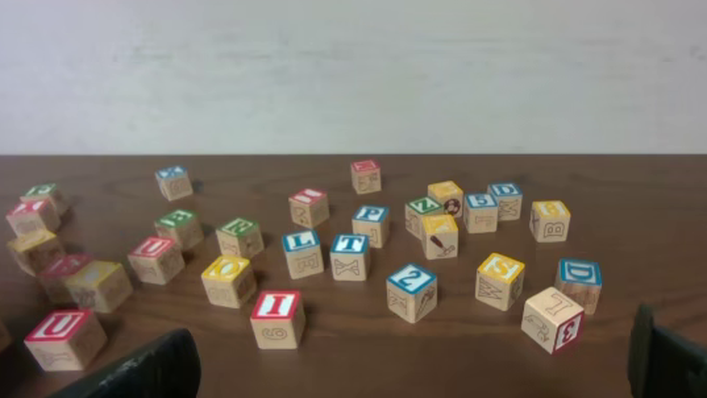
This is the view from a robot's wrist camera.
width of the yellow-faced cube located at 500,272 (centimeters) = 4
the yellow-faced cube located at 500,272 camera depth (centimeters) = 34
